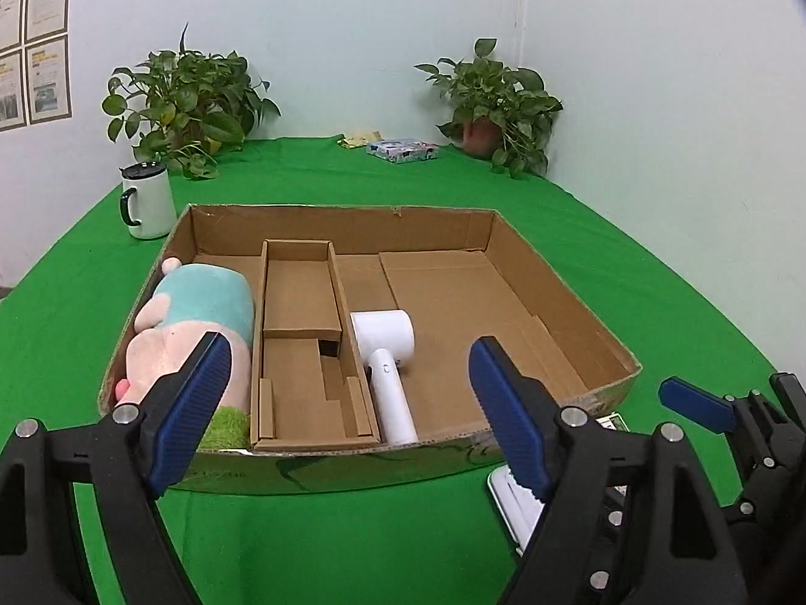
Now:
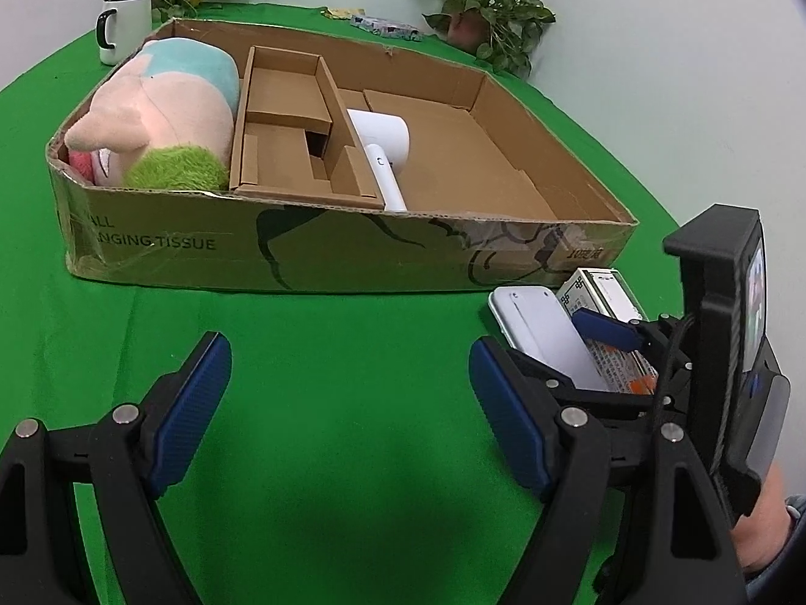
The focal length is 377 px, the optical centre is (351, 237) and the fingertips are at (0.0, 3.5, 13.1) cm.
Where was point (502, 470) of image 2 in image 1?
out of view
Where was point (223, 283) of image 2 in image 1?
[257, 490]
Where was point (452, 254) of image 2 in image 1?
[447, 456]
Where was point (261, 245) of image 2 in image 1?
[283, 474]
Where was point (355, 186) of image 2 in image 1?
[354, 424]
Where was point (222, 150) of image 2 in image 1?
[242, 397]
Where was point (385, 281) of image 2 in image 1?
[392, 481]
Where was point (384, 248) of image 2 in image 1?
[384, 466]
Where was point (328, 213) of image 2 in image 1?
[331, 457]
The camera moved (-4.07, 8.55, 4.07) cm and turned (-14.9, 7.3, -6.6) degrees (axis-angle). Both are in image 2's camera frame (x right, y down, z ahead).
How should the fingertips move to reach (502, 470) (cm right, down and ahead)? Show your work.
In image 1: out of view, so can't triangulate
Depth ≈ 16.7 cm
Right of the camera ≈ 8.4 cm
Down from the camera ≈ 12.9 cm
Offset = (right, down, depth) − fingertips = (8.4, 12.9, 16.7) − (0.0, 3.5, 13.1) = (8.4, 9.4, 3.6) cm
Between the fingers? no
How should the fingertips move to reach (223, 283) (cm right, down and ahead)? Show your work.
In image 1: (257, 490)
Lens distortion: too large to triangulate
Depth ≈ 20.9 cm
Right of the camera ≈ -7.4 cm
Down from the camera ≈ 2.7 cm
Offset = (right, down, depth) − fingertips = (-7.4, 2.7, 20.9) − (0.0, 3.5, 13.1) = (-7.4, -0.8, 7.8) cm
Between the fingers? no
